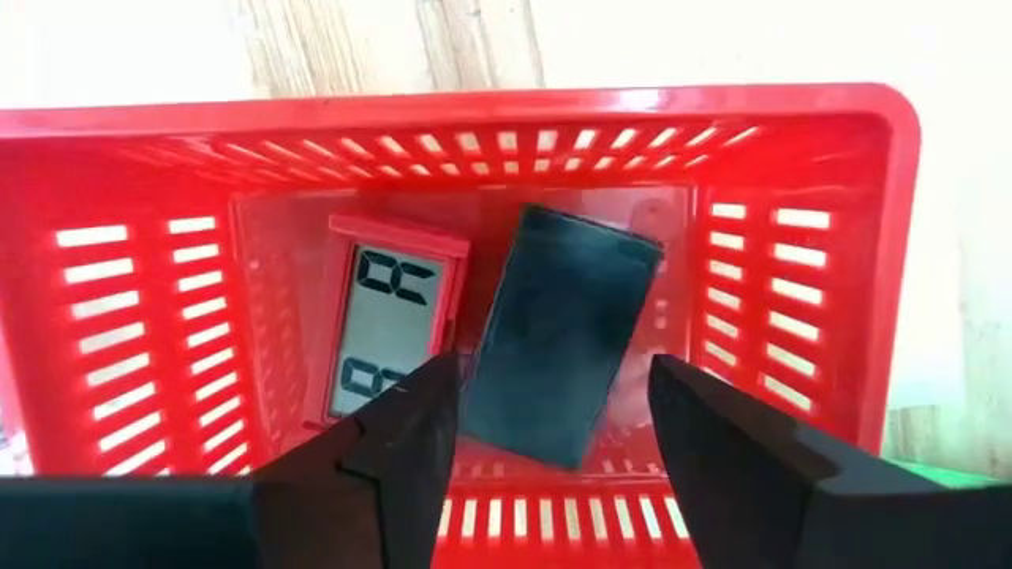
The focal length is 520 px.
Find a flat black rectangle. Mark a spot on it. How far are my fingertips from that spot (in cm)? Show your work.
Where the fingertips would meet: at (558, 376), depth ≈ 10.9 cm
Flat black rectangle: at (557, 334), depth ≈ 12.5 cm
Forward = object depth - fingertip depth = 12.5 - 10.9 = 1.6 cm
Right of the fingertips ≈ 0.1 cm
Down from the fingertips ≈ -0.7 cm
Total distance = sqrt(forward^2 + right^2 + down^2) = sqrt(1.6^2 + 0.1^2 + (-0.7)^2) = 1.7 cm
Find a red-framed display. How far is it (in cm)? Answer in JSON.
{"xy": [383, 323], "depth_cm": 13.0}
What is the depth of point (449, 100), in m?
0.078
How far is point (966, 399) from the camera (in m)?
0.144
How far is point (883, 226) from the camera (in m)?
0.078
